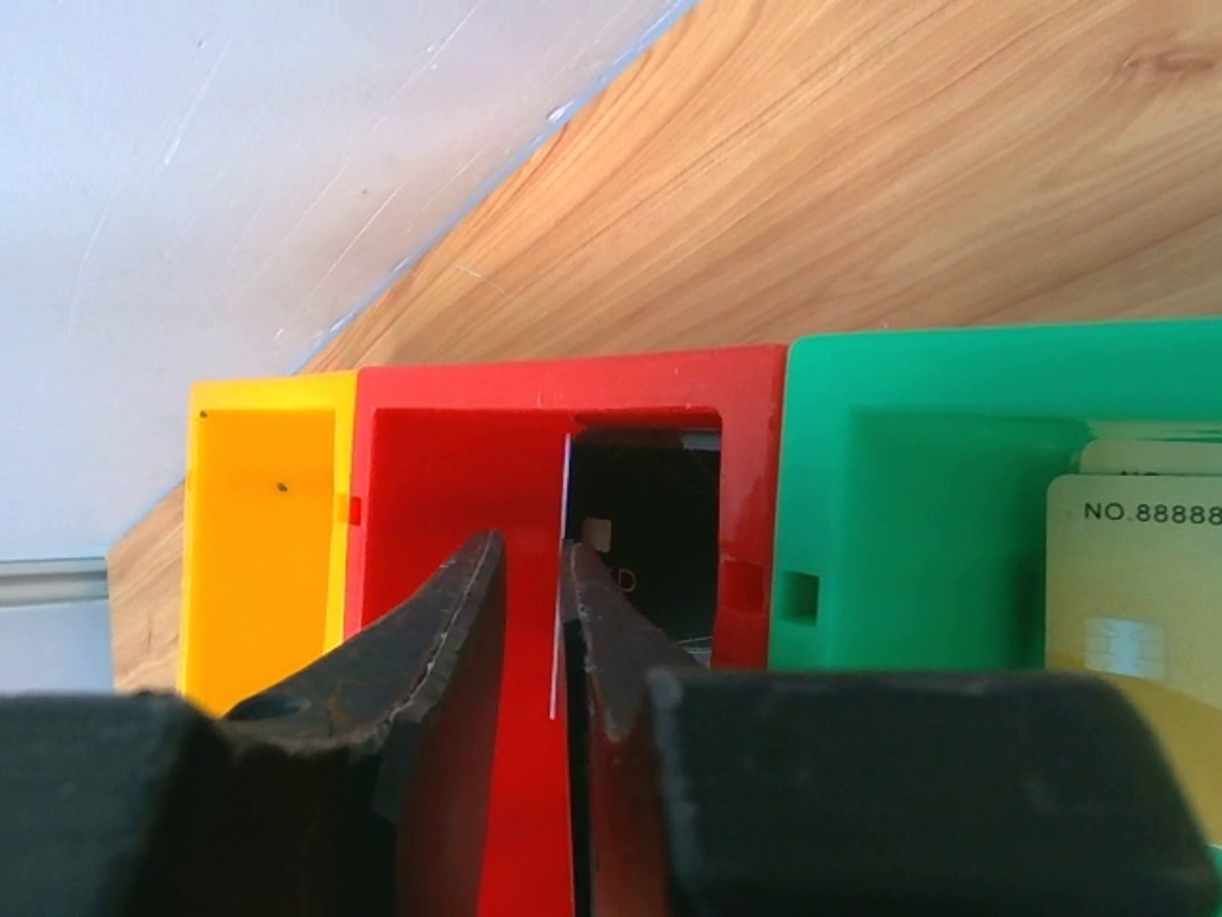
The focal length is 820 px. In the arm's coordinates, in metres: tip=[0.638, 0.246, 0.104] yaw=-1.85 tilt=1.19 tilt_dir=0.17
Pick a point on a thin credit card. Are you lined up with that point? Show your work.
Thin credit card: pixel (1215, 572)
Where the gripper would land if lowered vertically: (782, 548)
Offset right in the picture ≈ 0.090 m
Offset up in the picture ≈ -0.003 m
Picture right, in the arm's axes = (cos(yaw), sin(yaw)) = (cos(-1.85), sin(-1.85)) = (-0.276, -0.961)
Picture up, in the arm's axes = (-sin(yaw), cos(yaw)) = (0.961, -0.276)
Move = offset right × picture right + offset up × picture up = 0.090 × (-0.276, -0.961) + (-0.003) × (0.961, -0.276) = (-0.028, -0.086) m
Goal = tip + move = (0.638, 0.246) + (-0.028, -0.086) = (0.610, 0.160) m
Distance to move = √((-0.028)² + (-0.086)²) = 0.090 m
Lined up (within 0.02 m)? 0.090 ≥ 0.02, so no
